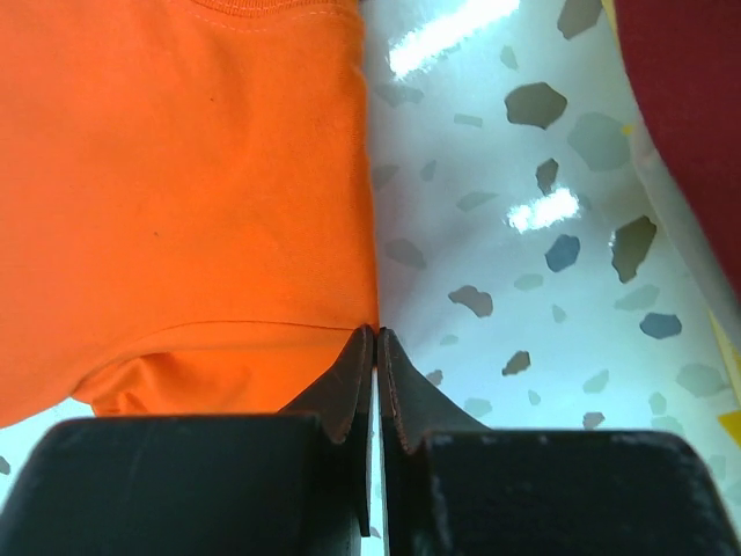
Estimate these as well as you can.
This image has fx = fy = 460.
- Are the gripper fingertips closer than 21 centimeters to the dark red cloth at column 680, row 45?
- yes
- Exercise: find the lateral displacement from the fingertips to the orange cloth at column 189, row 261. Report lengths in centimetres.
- left: 8.0 centimeters
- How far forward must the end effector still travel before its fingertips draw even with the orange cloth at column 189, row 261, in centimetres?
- 5.1 centimeters
